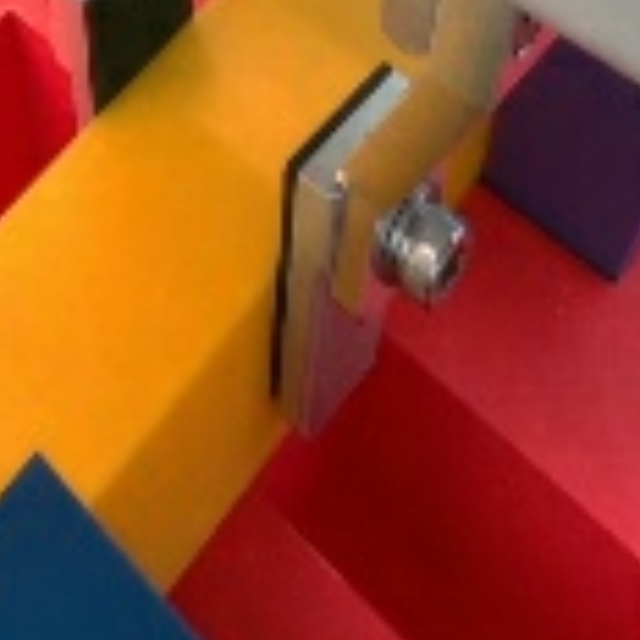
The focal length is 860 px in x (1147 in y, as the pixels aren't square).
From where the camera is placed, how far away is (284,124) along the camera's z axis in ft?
0.495

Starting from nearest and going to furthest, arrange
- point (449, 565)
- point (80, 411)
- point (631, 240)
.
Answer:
point (80, 411)
point (631, 240)
point (449, 565)

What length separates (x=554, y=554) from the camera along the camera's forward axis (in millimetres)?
162

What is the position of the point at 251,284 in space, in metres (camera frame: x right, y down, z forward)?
(-0.011, -0.004, 0.133)

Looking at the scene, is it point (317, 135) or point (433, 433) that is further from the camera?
point (433, 433)

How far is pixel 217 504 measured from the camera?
14.5 cm

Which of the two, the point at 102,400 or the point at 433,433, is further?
the point at 433,433

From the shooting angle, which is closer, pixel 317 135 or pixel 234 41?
pixel 317 135

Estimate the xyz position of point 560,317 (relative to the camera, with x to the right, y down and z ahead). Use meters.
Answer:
(0.043, 0.000, 0.168)

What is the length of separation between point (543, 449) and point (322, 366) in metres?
0.042

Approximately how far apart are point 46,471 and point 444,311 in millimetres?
96

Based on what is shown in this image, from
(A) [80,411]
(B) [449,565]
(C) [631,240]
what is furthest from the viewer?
(B) [449,565]

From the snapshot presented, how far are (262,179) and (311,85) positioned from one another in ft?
0.064

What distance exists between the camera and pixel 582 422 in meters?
0.158

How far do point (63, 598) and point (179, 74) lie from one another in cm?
9.1

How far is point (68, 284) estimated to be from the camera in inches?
5.15

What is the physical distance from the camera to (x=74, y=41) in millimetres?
145

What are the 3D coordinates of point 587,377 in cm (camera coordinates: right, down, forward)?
(4.7, 0.8, 16.2)

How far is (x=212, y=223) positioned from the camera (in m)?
0.139

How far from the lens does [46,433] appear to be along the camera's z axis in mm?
118

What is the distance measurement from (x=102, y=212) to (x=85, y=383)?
2.6 cm

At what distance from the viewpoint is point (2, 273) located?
0.131 metres

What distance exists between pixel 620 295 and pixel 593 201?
15mm
